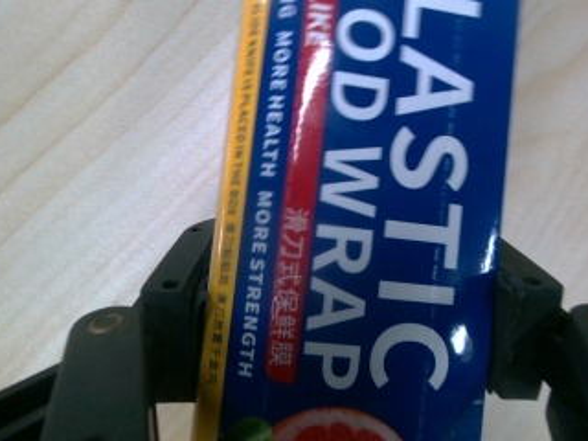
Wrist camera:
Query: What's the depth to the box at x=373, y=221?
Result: roughly 7.1 centimetres
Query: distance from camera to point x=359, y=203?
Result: roughly 7.1 centimetres
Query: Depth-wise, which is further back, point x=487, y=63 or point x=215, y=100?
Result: point x=215, y=100
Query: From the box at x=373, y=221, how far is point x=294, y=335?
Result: roughly 2.5 centimetres
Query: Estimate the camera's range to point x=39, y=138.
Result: roughly 11.2 centimetres
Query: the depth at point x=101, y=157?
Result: roughly 11.4 centimetres
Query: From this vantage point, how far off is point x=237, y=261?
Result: roughly 7.3 centimetres
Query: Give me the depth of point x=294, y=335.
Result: roughly 7.1 centimetres
